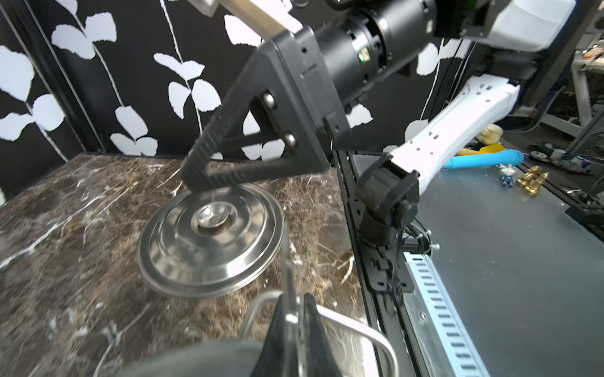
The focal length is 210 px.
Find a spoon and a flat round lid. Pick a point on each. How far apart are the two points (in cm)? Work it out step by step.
Spoon: at (287, 258), depth: about 36.4 cm
Flat round lid: at (209, 248), depth: about 36.1 cm
Gap across the image: about 13.3 cm
Depth gap = 36.4 - 36.1 = 0.3 cm
Total distance = sqrt(gap across the image^2 + depth gap^2) = sqrt(13.3^2 + 0.3^2) = 13.3 cm
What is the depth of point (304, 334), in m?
0.069
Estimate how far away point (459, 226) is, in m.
0.438
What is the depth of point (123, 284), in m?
0.320
